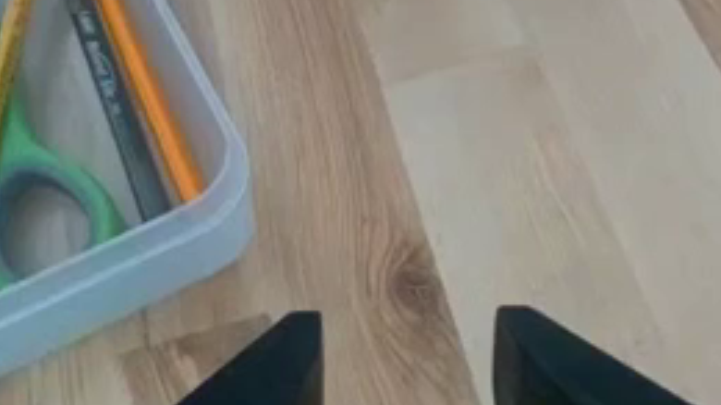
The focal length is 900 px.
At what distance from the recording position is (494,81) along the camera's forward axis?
0.828 feet

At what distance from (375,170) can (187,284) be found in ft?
0.193

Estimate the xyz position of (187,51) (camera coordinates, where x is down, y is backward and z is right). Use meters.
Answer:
(-0.038, -0.226, -0.044)

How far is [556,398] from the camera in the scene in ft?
0.275

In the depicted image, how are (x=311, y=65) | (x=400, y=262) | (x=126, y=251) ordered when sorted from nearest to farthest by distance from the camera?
(x=126, y=251) < (x=400, y=262) < (x=311, y=65)

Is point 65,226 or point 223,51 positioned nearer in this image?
point 65,226

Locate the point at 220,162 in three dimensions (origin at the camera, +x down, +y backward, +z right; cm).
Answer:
(-1.0, -21.9, -3.4)

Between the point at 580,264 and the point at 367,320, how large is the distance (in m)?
0.054

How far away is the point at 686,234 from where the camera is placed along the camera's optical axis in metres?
0.219

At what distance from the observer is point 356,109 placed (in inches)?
10.04

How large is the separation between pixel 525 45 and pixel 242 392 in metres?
0.195

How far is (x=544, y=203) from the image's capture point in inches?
9.06

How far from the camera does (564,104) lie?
245mm

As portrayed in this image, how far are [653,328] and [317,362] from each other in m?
0.137

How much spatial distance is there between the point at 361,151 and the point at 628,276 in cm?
7.7

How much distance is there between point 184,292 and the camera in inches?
9.19

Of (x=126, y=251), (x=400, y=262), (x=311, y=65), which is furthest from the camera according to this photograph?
(x=311, y=65)

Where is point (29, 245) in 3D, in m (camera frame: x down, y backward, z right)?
(0.011, -0.237, -0.089)

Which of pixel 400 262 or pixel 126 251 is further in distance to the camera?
pixel 400 262

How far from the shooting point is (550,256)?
0.728ft

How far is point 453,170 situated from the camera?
239mm

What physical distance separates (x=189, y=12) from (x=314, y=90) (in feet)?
0.184

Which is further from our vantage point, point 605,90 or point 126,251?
point 605,90
